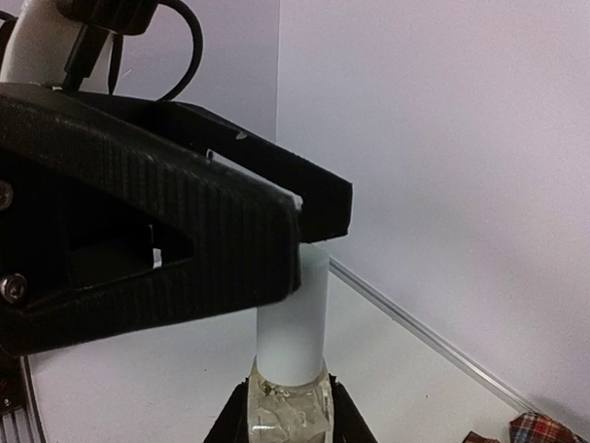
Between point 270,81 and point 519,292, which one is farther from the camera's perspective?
point 270,81

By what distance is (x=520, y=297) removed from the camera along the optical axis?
1.565ft

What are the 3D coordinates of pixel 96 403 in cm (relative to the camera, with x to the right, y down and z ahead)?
(-34.4, 31.5, 45.1)

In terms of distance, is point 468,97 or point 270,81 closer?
point 468,97

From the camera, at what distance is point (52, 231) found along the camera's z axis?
0.198 feet

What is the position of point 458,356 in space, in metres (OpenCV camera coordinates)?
(0.332, 0.273, 0.587)

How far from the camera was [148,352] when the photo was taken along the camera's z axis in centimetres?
56.1

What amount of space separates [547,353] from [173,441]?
0.651m

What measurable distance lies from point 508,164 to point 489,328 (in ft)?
1.020

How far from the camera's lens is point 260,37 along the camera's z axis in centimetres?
72.3

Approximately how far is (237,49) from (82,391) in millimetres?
784

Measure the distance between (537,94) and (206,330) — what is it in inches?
27.73

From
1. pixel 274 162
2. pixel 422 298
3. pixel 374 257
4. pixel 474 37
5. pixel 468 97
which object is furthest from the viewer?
pixel 374 257

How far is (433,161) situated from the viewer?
0.548 meters

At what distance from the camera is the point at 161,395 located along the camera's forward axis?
0.489 m

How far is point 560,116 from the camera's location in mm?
351

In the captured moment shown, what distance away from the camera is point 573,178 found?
360 millimetres
